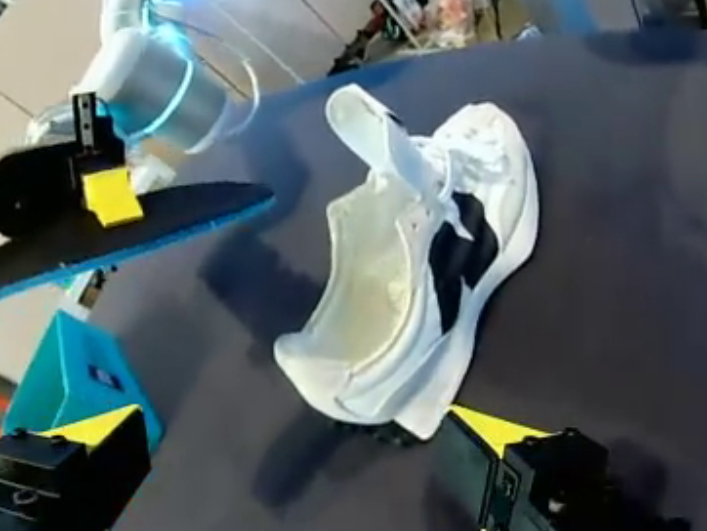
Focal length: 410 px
Estimate how far from the lens the spot at pixel (489, 289) is. Use cm. Answer: ~29.2 cm
Which is at less depth: the spot at pixel (424, 377) or the spot at pixel (6, 116)? Answer: the spot at pixel (424, 377)
What's the distance from my viewpoint to the spot at pixel (471, 22) (cm)? Answer: ~191.0 cm
